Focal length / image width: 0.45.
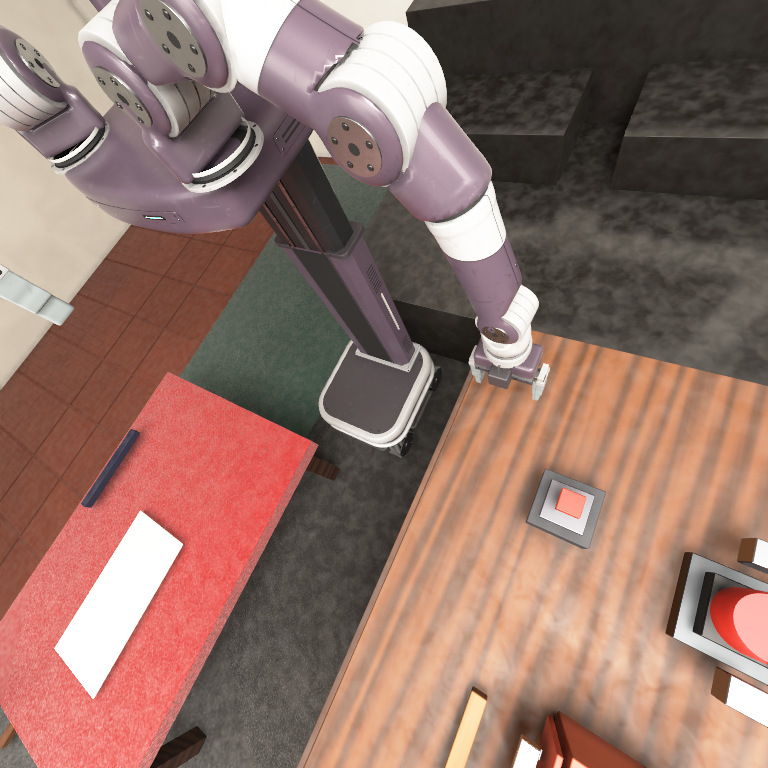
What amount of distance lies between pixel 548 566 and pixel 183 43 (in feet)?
2.704

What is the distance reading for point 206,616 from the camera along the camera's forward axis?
1.165 metres

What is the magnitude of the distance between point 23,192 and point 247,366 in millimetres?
2152

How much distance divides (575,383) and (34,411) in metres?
3.308

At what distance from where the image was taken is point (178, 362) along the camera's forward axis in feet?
7.485

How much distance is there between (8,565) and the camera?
2.042 metres

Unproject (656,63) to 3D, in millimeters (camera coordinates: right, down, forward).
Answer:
(930, -1093, 1250)

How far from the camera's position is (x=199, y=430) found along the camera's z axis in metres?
1.473

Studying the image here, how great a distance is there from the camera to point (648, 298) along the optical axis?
3.757 feet

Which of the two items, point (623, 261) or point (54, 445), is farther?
point (54, 445)

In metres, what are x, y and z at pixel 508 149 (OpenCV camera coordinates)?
(0.469, -0.883, 1.380)

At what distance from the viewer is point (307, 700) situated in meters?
1.341

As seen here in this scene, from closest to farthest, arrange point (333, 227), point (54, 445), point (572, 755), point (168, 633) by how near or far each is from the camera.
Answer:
point (572, 755) → point (333, 227) → point (168, 633) → point (54, 445)

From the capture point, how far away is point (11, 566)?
6.670 feet

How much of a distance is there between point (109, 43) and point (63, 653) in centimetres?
173.7

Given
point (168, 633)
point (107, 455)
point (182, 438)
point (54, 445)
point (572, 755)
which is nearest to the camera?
point (572, 755)

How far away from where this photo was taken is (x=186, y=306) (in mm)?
2475

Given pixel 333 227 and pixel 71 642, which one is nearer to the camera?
pixel 333 227

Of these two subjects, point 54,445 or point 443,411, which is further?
point 54,445

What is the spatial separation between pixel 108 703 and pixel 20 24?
3.712 m

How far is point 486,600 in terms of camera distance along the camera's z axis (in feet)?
2.152

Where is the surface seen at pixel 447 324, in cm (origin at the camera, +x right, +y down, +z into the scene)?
(24.7, -23.2, 142.7)

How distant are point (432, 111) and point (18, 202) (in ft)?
11.603
